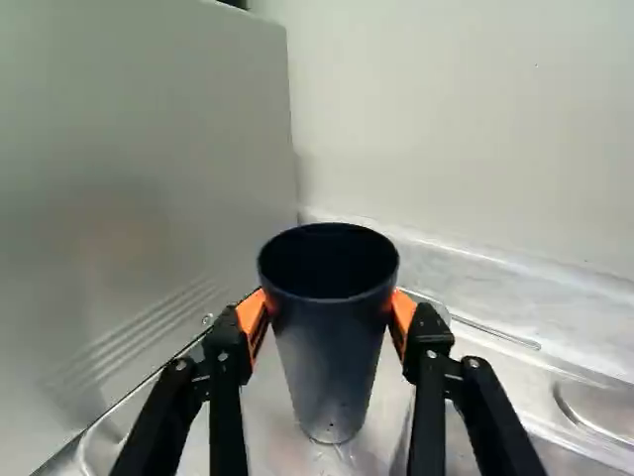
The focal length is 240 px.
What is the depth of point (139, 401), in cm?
21.4
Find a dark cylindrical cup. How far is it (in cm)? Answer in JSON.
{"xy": [327, 273], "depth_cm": 18.5}
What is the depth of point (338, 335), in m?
0.12
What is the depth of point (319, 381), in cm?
14.1
